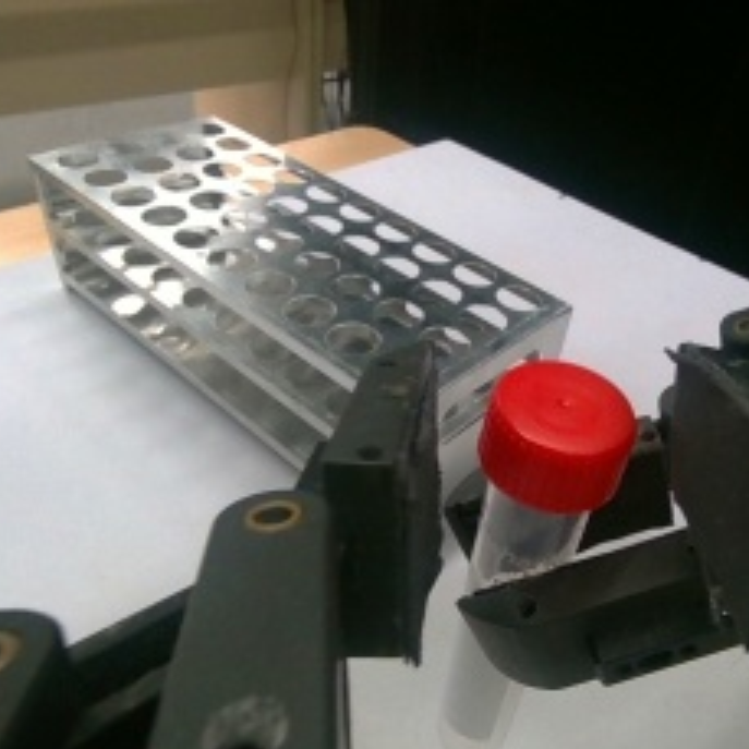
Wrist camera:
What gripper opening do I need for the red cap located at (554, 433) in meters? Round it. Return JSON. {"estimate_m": 0.02}
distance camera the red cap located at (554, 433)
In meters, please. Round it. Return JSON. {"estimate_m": 0.09}
